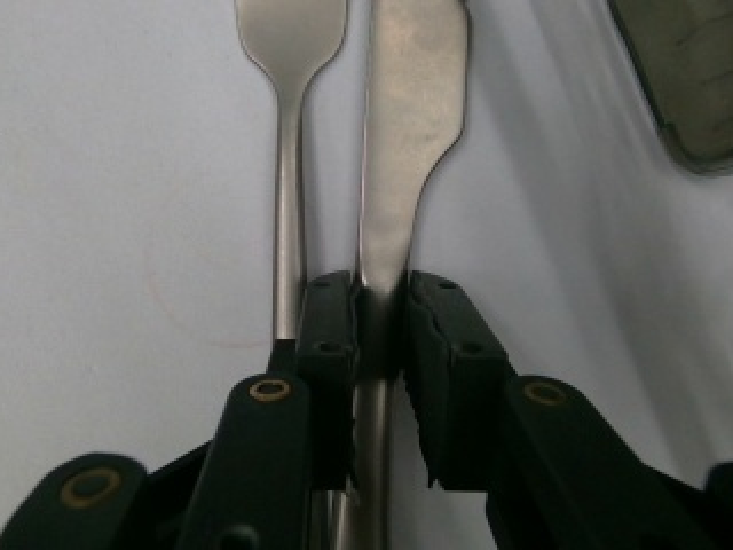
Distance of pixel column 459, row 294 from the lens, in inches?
3.4 in.
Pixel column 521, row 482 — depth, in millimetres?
63 mm.
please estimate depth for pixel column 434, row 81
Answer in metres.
0.106 m.
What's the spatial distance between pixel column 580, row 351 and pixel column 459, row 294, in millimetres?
44 mm.
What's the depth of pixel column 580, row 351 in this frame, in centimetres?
11.3 cm.
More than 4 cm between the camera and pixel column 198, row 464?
Yes.
